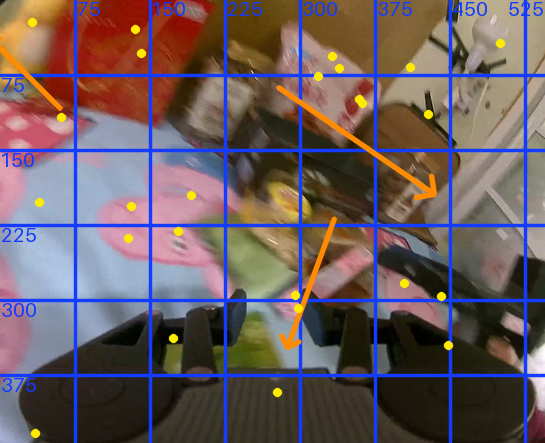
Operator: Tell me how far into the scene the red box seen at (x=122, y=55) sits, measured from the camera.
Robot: about 246 mm
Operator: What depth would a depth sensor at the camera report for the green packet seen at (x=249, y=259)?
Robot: about 219 mm
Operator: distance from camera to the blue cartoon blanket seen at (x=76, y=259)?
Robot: about 151 mm
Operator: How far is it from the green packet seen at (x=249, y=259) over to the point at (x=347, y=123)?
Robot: about 353 mm
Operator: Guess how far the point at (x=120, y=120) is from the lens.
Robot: about 304 mm
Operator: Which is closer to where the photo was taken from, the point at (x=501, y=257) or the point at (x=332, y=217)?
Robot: the point at (x=332, y=217)
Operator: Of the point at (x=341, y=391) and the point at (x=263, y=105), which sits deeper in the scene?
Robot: the point at (x=263, y=105)
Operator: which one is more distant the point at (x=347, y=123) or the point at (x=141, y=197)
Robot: the point at (x=347, y=123)
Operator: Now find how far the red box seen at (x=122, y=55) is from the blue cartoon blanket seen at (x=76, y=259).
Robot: about 265 mm
